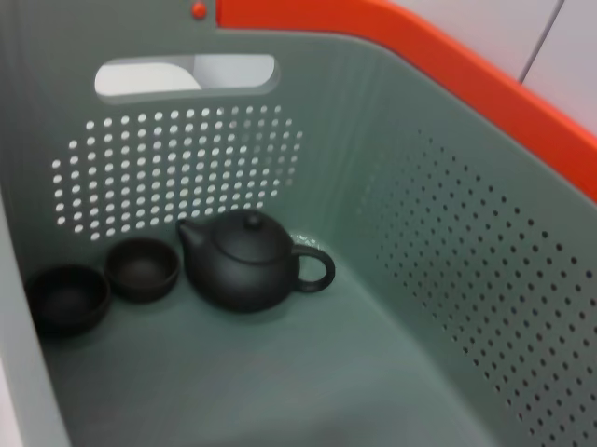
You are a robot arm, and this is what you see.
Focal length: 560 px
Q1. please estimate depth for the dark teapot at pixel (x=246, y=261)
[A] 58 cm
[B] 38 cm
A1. B

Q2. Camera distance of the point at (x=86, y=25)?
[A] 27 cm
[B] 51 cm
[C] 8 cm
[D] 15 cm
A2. A

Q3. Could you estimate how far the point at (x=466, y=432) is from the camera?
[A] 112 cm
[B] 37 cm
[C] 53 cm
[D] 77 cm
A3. B

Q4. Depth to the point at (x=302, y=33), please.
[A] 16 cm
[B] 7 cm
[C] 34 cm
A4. C

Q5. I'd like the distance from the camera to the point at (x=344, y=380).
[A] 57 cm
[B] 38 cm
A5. B

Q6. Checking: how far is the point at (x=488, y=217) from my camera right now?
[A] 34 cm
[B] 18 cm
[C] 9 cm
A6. A

